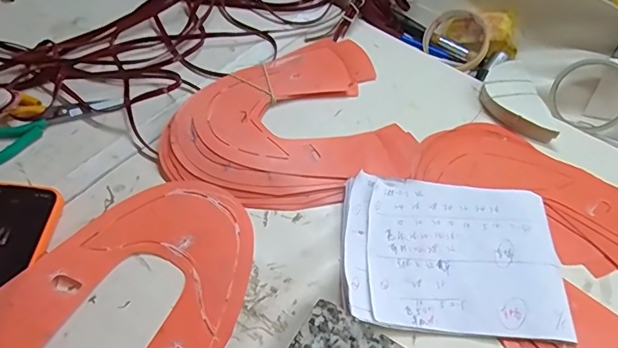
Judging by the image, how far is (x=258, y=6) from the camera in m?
0.640

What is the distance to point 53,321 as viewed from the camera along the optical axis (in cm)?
39.8

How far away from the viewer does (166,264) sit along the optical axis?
1.417 ft

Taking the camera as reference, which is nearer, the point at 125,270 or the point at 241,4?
the point at 125,270

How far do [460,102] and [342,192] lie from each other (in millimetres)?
196

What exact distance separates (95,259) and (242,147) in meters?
0.177

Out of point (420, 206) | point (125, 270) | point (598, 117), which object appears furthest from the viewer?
point (598, 117)

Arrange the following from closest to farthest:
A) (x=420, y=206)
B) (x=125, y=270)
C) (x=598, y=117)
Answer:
1. (x=125, y=270)
2. (x=420, y=206)
3. (x=598, y=117)

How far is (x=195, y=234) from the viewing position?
451 millimetres

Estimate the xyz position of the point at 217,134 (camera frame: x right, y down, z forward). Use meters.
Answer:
(-0.097, -0.041, 0.502)

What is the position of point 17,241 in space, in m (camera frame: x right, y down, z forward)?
(-0.261, 0.061, 0.423)

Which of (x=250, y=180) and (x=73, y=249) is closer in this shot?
(x=73, y=249)

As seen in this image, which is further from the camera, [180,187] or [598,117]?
[598,117]

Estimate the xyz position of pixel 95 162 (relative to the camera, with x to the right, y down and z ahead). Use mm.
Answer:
(-222, -12, 491)

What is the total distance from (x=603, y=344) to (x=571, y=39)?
1.279 ft

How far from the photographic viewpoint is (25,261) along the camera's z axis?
0.414 m

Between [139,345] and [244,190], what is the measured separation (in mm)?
170

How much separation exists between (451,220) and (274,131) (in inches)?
8.21

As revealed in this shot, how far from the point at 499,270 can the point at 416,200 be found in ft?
0.328

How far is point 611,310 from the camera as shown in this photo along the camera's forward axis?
1.427 ft

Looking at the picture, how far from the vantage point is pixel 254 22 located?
0.620 m

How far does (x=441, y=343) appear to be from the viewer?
408 millimetres

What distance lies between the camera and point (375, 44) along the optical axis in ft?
2.020
